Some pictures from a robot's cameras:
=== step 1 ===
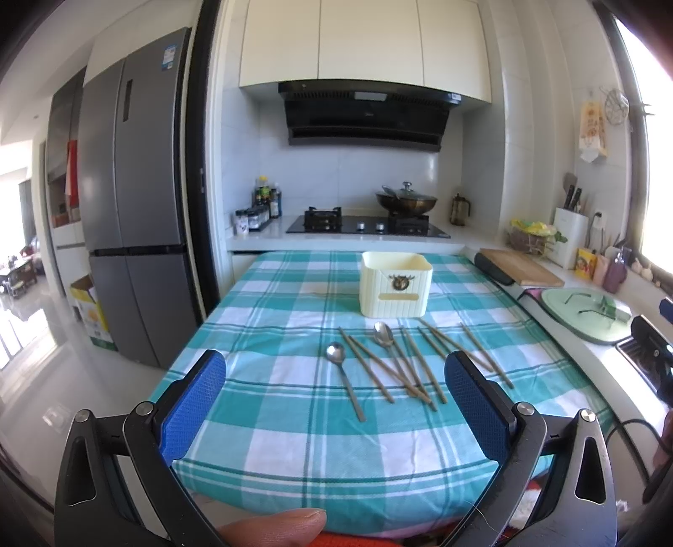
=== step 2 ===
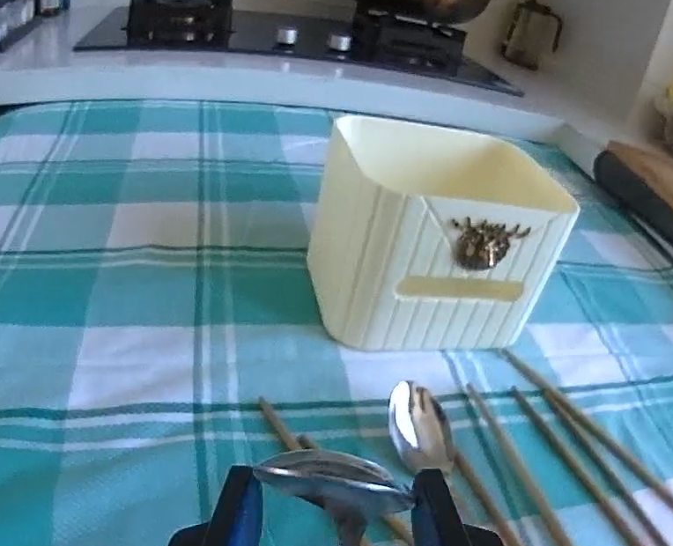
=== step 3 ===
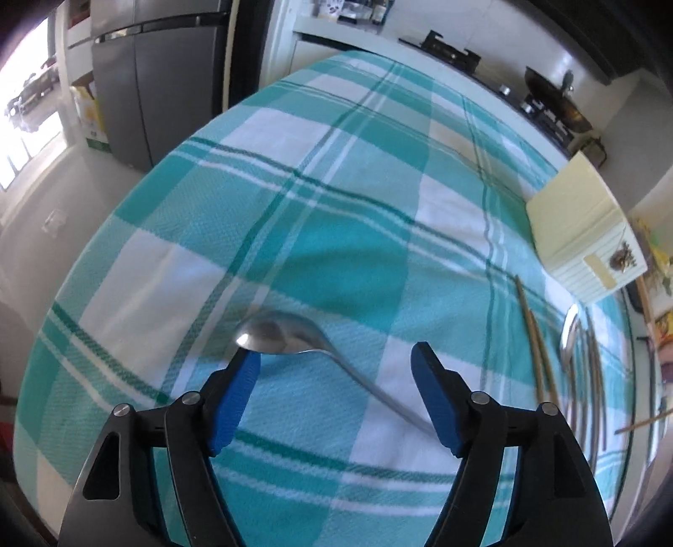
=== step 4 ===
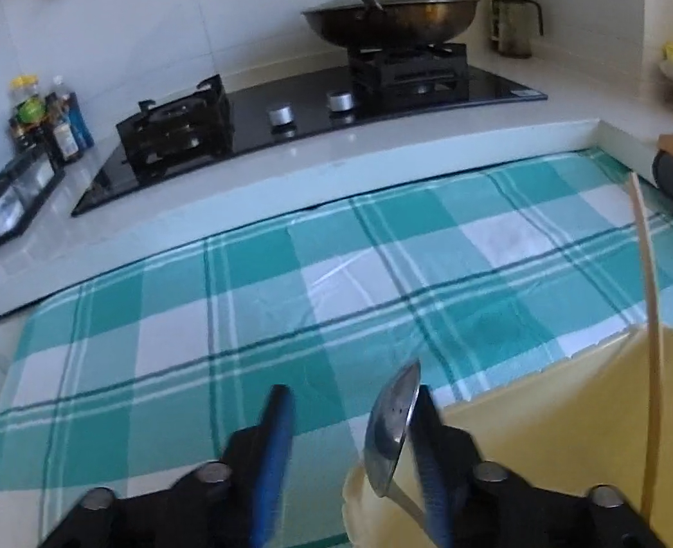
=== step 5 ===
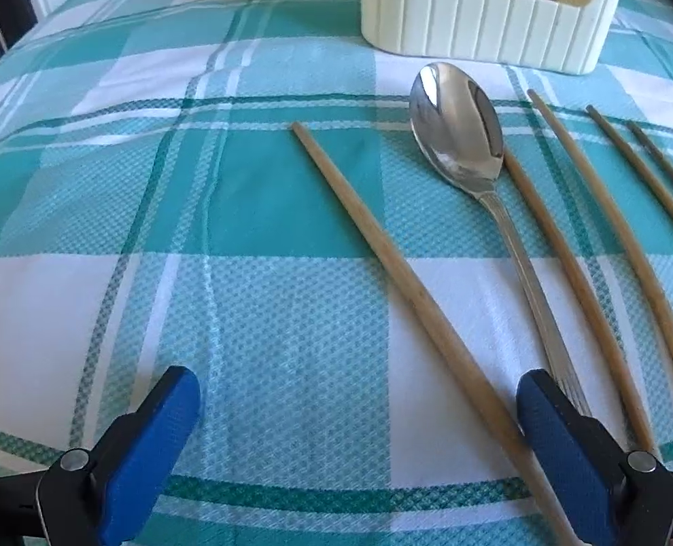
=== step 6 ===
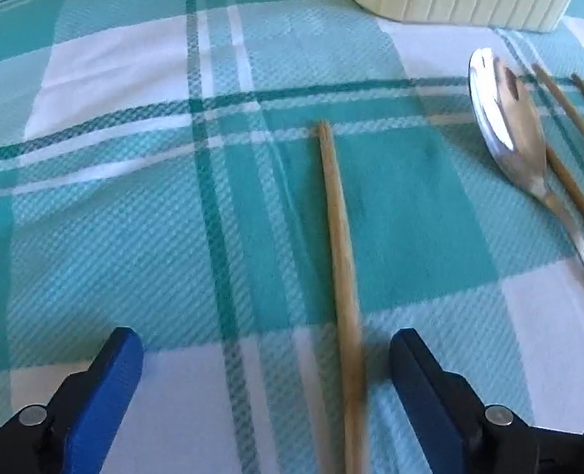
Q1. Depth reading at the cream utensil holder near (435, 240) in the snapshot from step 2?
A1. 0.331 m.

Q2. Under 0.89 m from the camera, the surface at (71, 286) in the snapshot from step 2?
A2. Yes

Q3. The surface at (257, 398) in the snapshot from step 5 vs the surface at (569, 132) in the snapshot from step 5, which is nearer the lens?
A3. The surface at (257, 398) in the snapshot from step 5 is nearer the lens.

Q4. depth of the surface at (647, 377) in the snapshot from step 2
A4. Somewhere near 0.419 m.

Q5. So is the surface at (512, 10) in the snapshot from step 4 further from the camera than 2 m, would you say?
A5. No

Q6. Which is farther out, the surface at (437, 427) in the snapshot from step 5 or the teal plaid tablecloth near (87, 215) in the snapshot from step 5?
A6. The teal plaid tablecloth near (87, 215) in the snapshot from step 5 sits farther back.

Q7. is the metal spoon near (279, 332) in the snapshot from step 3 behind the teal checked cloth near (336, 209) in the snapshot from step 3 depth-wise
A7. No

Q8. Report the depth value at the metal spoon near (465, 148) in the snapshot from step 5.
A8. 0.157 m.

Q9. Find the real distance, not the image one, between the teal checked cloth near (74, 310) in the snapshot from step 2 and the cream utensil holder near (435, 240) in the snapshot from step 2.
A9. I'd say 0.252 m.

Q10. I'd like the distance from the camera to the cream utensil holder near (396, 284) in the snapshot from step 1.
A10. It's 0.573 m away.

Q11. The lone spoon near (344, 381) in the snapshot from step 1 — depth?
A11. Roughly 0.422 m.

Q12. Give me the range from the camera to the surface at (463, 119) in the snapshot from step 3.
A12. Looks like 0.375 m.

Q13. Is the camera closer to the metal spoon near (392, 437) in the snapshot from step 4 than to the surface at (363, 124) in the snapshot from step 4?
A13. Yes

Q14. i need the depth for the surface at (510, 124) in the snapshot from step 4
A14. It's 0.465 m away.

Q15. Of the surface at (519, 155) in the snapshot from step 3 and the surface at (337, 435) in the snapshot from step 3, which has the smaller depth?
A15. The surface at (337, 435) in the snapshot from step 3 is closer to the camera.

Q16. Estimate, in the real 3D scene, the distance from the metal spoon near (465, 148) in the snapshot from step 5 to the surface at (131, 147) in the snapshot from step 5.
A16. My estimate is 0.153 m.

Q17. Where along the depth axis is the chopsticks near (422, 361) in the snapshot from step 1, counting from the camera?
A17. The camera is 0.457 m from the chopsticks near (422, 361) in the snapshot from step 1.

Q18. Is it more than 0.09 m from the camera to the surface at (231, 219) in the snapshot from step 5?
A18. Yes

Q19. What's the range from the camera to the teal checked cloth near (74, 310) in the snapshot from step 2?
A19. 0.356 m, roughly.

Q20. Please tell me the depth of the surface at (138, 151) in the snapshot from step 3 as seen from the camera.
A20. It's roughly 0.853 m from the lens.

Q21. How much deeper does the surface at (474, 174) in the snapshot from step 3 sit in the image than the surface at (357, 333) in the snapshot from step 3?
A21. Around 0.130 m deeper.

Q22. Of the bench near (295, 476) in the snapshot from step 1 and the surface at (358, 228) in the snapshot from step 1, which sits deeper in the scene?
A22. The surface at (358, 228) in the snapshot from step 1 is the farther one.

